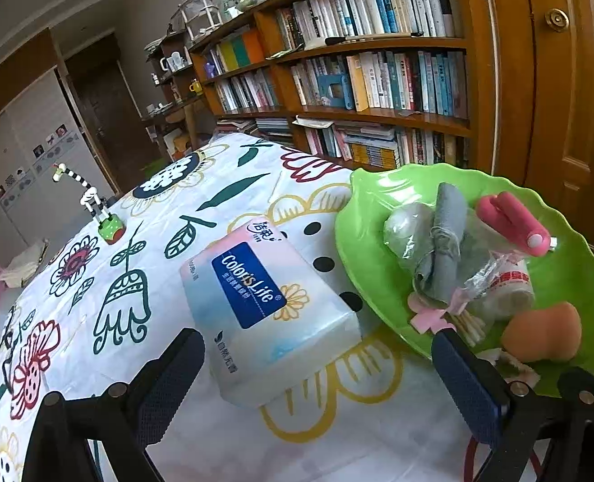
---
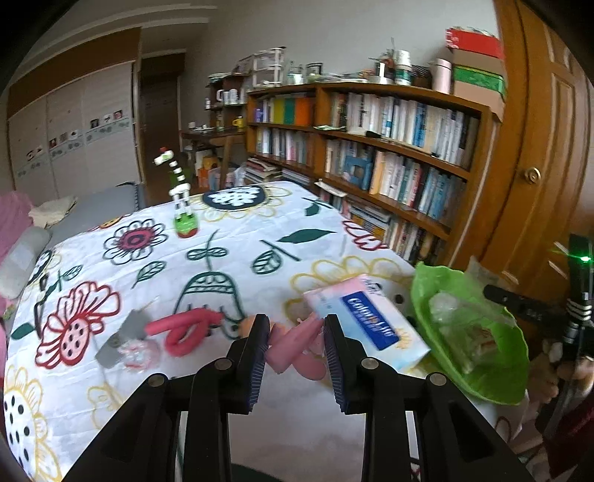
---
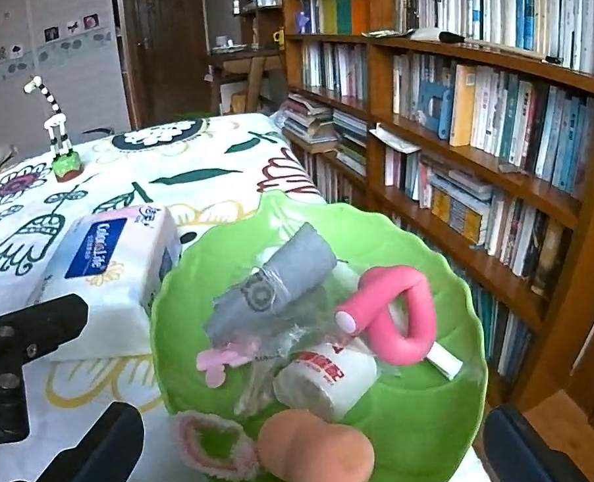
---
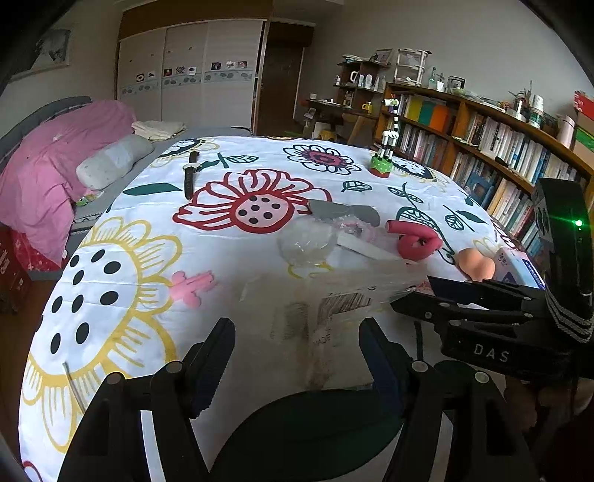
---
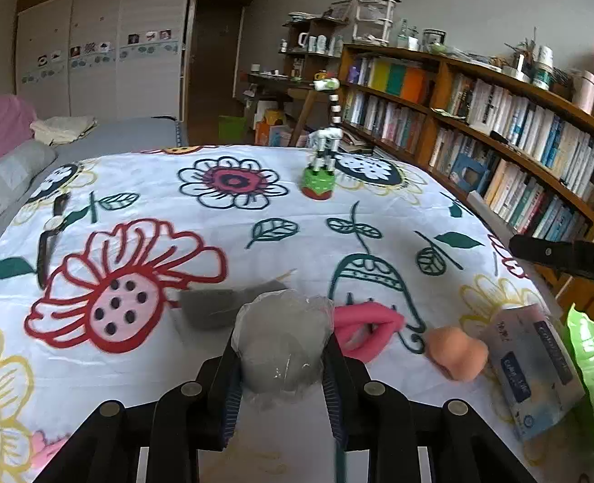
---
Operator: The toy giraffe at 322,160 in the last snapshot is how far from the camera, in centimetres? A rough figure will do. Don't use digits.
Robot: thirty-six centimetres
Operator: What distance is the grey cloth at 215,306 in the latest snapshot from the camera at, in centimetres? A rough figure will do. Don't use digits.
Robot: nineteen centimetres
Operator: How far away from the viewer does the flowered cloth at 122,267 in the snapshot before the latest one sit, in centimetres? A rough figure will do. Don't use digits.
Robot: eighteen centimetres
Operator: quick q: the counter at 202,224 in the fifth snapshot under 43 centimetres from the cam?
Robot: yes
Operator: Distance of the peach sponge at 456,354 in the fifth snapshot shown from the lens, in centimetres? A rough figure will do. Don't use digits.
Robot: eighteen centimetres
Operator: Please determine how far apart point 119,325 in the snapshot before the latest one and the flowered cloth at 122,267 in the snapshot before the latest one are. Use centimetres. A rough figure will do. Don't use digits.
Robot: seven centimetres
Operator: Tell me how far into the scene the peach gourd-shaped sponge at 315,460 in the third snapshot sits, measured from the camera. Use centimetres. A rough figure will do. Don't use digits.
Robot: fourteen centimetres
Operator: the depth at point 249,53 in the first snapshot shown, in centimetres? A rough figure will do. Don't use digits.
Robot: one hundred seventeen centimetres
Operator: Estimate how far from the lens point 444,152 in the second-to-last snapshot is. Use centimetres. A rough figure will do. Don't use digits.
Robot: ninety-nine centimetres
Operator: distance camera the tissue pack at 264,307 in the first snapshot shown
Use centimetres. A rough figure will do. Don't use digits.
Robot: sixteen centimetres
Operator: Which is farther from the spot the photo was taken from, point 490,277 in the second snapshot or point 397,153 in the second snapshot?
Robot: point 397,153 in the second snapshot
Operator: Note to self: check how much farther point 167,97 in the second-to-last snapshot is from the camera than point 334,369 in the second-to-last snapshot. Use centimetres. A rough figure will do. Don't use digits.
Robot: two hundred seventeen centimetres
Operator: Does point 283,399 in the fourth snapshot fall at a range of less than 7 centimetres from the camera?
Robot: no
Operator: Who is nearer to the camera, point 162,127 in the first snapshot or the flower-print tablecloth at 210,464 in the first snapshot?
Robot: the flower-print tablecloth at 210,464 in the first snapshot
